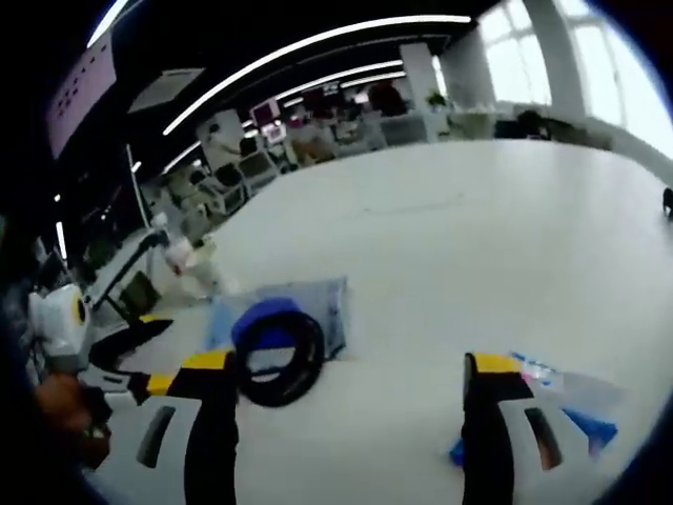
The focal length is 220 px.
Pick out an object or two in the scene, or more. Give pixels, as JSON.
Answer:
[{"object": "cable", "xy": [279, 356]}, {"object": "cups", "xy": [195, 261]}, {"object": "blue packet", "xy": [576, 421]}]

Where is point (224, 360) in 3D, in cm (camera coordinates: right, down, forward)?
(-5.6, 4.8, 8.4)

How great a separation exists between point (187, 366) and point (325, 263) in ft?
0.901

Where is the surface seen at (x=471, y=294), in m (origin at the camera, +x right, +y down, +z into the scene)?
(0.138, 0.041, 0.218)

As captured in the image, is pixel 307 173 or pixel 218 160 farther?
pixel 218 160

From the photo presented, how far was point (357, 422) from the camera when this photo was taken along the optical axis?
0.488ft

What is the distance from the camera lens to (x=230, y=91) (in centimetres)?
345.6

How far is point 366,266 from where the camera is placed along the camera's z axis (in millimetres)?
307

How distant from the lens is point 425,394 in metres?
0.153

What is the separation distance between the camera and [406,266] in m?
0.285

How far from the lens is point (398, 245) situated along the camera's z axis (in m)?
0.325

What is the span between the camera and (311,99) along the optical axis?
2.616 meters

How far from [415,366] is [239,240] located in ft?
1.648

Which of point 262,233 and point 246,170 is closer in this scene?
point 262,233

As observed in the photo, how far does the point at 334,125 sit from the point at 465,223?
3.279 m

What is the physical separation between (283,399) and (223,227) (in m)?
0.650

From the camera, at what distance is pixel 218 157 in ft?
9.923

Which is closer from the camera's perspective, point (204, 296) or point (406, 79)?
point (204, 296)
